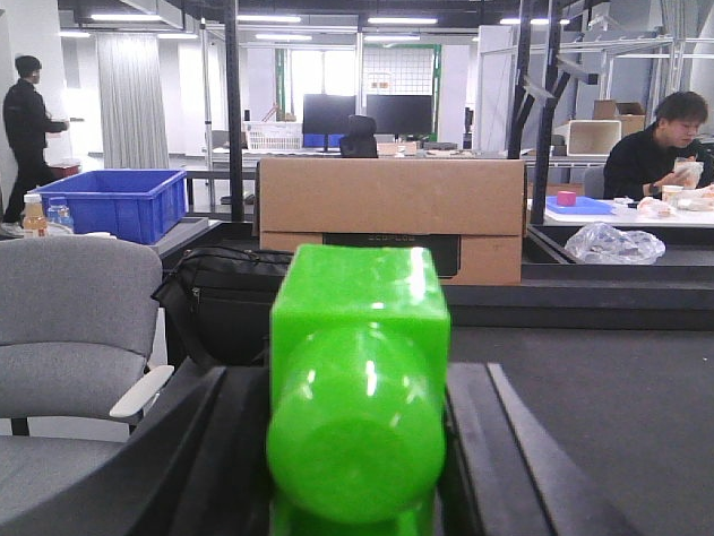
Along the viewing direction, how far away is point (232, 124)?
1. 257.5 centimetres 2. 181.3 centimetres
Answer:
2.
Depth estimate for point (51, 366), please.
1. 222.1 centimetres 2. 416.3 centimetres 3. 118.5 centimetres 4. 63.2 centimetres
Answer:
3.
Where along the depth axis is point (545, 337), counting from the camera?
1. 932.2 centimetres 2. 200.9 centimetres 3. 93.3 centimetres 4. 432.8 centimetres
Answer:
3.
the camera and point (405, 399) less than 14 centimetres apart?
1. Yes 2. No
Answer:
1.
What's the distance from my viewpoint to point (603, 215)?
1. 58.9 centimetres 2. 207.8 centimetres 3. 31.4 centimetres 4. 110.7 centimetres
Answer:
2.
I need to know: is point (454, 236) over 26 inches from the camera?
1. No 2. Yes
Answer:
2.
